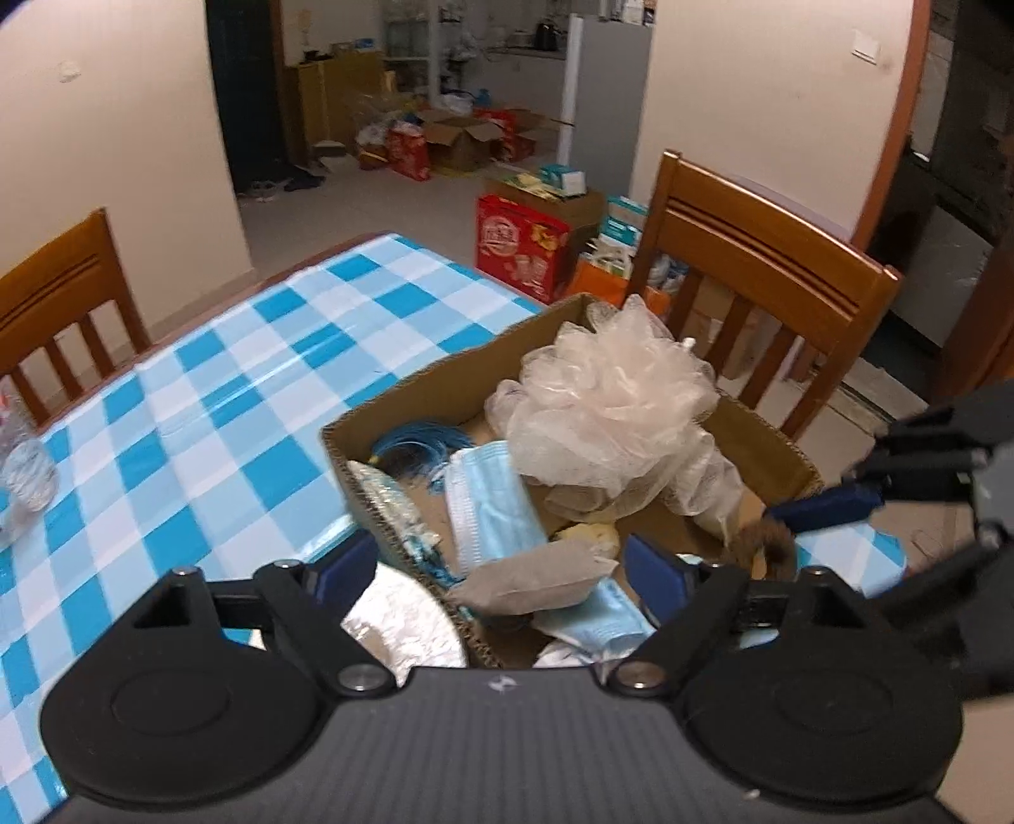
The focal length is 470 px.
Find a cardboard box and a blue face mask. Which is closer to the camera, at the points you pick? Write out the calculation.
Cardboard box: at (459, 141), depth ≈ 263.6 cm
Blue face mask: at (494, 521), depth ≈ 28.5 cm
Depths: 28.5 < 263.6
Closer: blue face mask
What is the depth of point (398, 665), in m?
0.176
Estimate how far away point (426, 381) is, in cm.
32.0
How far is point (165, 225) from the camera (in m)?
1.415
